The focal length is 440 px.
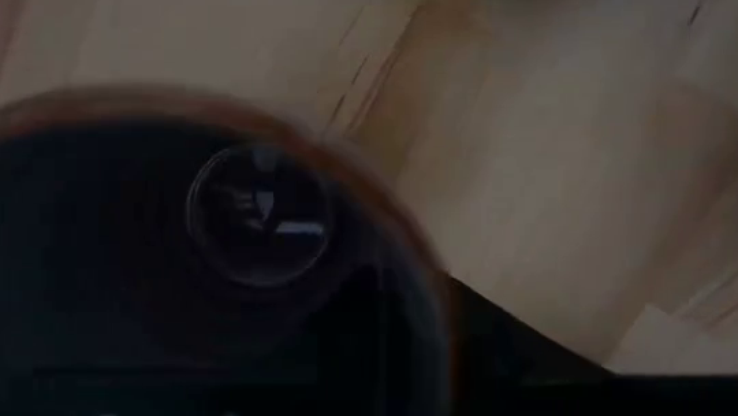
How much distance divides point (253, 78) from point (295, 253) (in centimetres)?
6.0

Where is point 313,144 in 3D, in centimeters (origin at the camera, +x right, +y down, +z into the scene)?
(-1.9, -2.2, 15.0)

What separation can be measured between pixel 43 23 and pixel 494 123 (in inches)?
5.92

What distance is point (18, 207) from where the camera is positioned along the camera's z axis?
12.4cm

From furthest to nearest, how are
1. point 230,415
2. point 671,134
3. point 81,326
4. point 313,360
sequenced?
point 671,134 → point 81,326 → point 313,360 → point 230,415

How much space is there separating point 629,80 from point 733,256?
0.09m

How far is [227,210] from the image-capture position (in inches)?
5.74

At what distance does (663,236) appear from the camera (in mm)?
176

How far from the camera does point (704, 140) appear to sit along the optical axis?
0.17 metres

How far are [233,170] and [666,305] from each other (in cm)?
18.2

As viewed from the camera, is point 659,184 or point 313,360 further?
point 659,184

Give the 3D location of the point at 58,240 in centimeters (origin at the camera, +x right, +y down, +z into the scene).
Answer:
(-9.2, 0.9, 12.8)

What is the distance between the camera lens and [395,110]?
153 mm

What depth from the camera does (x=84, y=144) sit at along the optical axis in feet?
0.43

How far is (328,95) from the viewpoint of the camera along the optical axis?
0.15 m

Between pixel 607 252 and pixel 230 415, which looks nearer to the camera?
pixel 230 415

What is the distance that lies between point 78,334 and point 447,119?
136 mm

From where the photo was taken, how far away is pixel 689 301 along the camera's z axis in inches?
7.30

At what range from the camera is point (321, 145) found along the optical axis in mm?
152

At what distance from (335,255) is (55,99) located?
104 millimetres

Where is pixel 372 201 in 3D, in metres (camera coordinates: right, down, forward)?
(0.001, -0.002, 0.155)

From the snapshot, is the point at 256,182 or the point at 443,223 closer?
the point at 256,182

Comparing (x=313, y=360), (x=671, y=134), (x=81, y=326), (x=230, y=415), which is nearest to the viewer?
(x=230, y=415)
